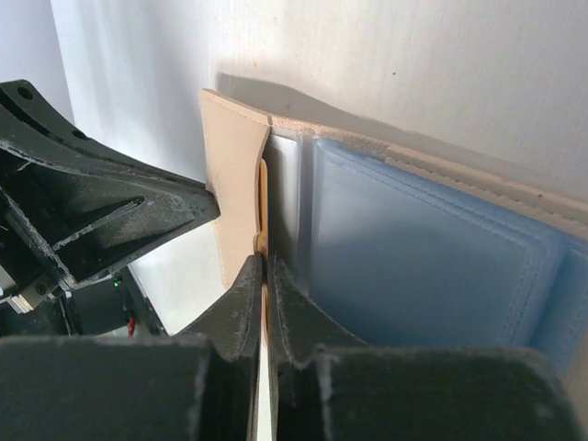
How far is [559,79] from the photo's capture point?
67mm

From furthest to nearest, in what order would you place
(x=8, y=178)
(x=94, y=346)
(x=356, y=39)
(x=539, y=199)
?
(x=8, y=178) > (x=356, y=39) > (x=539, y=199) > (x=94, y=346)

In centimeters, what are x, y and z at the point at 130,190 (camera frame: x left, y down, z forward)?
(7.6, -1.4, 18.0)

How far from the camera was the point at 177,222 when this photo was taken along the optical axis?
187mm

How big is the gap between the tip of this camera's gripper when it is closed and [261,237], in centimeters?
1.1

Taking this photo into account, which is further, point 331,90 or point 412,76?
point 331,90

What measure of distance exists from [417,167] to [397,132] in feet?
0.033

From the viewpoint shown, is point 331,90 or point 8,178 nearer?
point 331,90

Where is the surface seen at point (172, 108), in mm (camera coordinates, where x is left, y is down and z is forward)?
(69, -63, 219)

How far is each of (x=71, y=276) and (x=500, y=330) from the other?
180 mm

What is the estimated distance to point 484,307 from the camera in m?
0.086

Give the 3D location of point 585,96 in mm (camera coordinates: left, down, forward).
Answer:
(-46, -20, 65)

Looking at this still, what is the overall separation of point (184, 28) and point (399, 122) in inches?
5.15

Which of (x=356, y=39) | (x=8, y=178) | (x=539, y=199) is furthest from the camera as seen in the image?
(x=8, y=178)

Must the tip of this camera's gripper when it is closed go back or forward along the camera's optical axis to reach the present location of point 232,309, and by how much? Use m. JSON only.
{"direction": "back", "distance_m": 0.058}

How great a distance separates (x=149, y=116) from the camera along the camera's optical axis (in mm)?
258

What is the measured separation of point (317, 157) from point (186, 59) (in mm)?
108

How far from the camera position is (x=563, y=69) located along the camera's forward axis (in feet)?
0.217

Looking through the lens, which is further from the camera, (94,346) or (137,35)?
(137,35)

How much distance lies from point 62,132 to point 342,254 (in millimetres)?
152

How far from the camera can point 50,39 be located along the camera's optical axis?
1.825 feet

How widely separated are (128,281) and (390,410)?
1.568 feet

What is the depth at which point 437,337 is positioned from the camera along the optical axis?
0.325ft

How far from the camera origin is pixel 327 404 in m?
0.031

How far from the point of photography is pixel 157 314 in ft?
1.318

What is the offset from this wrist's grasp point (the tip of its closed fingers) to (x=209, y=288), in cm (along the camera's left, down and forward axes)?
(4.1, 2.5, 9.3)

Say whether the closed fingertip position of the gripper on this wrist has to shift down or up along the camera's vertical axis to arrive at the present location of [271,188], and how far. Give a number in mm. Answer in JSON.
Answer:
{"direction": "up", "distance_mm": 28}
